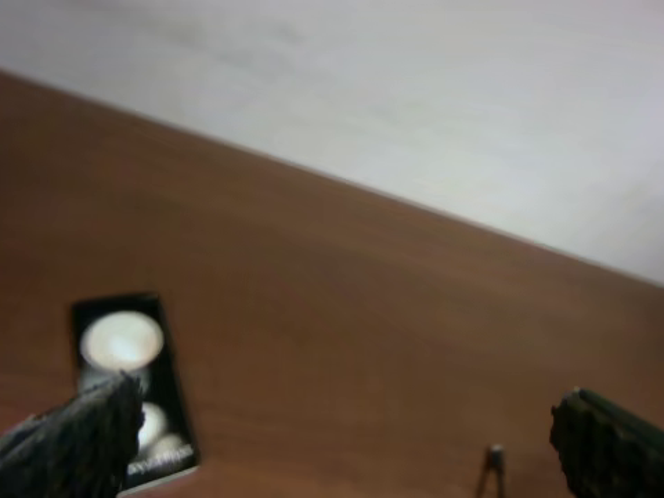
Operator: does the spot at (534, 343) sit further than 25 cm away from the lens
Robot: yes
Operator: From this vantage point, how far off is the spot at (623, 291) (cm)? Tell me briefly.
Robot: Looking through the camera, the spot at (623, 291) is about 71.3 cm away.
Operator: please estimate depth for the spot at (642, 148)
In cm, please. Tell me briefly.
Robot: The range from the camera to the spot at (642, 148) is 60.6 cm.
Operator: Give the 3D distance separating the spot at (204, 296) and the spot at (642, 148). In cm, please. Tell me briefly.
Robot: distance from the spot at (204, 296) to the spot at (642, 148) is roughly 61.5 cm
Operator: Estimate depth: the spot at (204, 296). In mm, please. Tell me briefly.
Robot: The distance between the lens and the spot at (204, 296) is 446 mm.
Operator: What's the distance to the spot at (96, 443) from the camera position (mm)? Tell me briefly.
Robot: The spot at (96, 443) is at a depth of 82 mm.
